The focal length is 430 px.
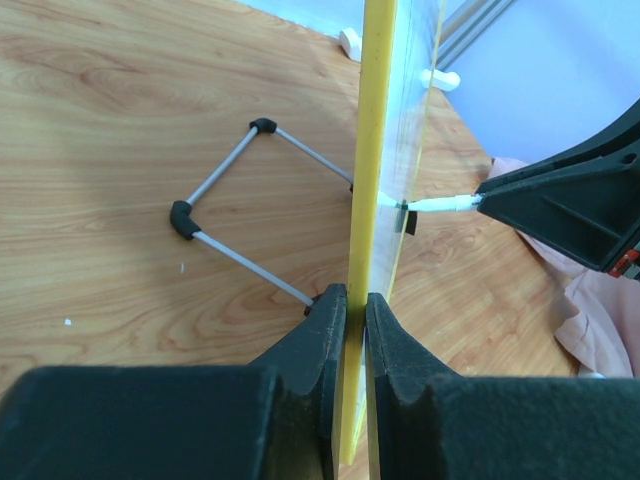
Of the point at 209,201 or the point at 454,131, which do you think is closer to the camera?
the point at 209,201

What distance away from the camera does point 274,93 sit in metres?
0.42

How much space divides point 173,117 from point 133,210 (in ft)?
0.30

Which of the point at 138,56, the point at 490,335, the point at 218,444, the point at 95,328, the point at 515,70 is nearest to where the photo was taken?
the point at 218,444

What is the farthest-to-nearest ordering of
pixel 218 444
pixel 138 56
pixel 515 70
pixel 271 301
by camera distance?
pixel 515 70 → pixel 138 56 → pixel 271 301 → pixel 218 444

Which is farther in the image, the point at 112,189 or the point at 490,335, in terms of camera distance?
the point at 490,335

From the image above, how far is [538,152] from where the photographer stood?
0.79m

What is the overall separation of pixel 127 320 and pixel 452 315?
282 millimetres

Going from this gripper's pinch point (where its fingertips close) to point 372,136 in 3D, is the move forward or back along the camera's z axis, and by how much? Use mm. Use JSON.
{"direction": "back", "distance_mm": 50}

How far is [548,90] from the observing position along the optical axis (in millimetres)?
761

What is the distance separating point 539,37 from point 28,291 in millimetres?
870

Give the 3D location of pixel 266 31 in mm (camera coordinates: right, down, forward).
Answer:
(-58, -229, 481)

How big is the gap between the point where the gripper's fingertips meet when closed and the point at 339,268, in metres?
0.18

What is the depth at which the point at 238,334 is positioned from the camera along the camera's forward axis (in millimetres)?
245

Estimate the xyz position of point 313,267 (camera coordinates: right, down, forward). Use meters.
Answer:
(-0.004, 0.020, 0.313)

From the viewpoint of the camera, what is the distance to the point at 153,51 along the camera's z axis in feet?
1.11

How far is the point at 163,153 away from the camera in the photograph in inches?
11.27

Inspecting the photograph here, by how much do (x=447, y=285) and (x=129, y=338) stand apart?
0.30 meters

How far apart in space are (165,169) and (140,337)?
115 millimetres

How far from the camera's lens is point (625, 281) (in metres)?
0.55

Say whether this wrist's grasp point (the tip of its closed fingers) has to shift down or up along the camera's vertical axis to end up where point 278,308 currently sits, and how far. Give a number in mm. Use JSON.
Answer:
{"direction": "down", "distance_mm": 23}

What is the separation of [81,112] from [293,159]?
0.525ft

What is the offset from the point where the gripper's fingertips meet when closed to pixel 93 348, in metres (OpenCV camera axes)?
(-0.111, 0.028, 0.048)

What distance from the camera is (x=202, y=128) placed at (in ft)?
1.06

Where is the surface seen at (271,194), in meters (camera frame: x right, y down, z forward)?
(-0.036, -0.034, 0.330)

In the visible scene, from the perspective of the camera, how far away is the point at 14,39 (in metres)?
0.27
